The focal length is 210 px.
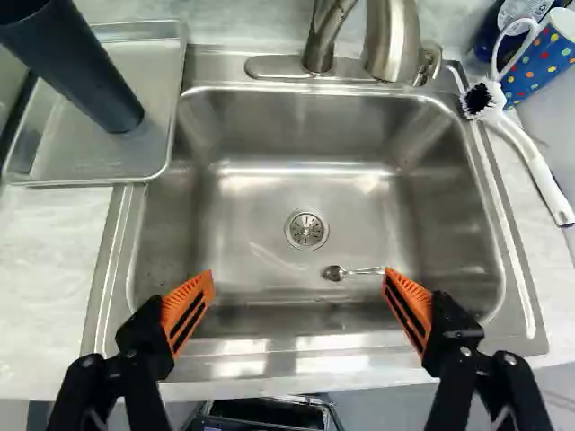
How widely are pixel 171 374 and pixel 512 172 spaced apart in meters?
0.62

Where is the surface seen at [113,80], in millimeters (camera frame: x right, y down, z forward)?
(-241, -190, 277)

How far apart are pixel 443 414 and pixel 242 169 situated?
1.787 ft

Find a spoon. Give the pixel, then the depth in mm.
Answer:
[334,274], 508 mm

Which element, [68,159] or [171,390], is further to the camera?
[68,159]

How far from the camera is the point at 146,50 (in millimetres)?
383

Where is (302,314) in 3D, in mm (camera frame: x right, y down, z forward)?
(13, 179, 423)

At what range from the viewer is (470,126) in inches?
15.39

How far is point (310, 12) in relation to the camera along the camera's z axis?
37.6 cm

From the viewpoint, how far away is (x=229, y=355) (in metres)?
0.29

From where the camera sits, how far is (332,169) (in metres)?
0.57

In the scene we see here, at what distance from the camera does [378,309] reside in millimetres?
458

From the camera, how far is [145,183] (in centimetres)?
32.4

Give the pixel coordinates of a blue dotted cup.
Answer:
(541, 63)

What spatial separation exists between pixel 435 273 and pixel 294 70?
0.49 meters

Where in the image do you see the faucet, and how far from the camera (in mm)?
(330,30), 297 mm

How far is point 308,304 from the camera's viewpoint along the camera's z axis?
470mm

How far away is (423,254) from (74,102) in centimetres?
66.3

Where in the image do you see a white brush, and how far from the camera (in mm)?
(530, 165), 367 mm

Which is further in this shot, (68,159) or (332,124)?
(332,124)

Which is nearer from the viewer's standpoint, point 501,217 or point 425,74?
point 501,217
